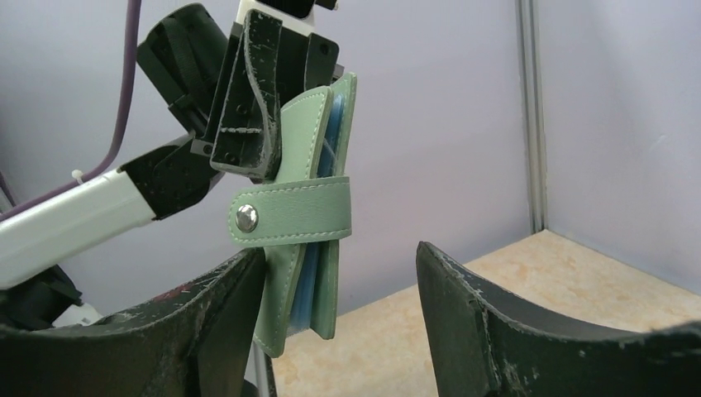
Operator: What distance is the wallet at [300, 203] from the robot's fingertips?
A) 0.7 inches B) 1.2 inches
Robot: B) 1.2 inches
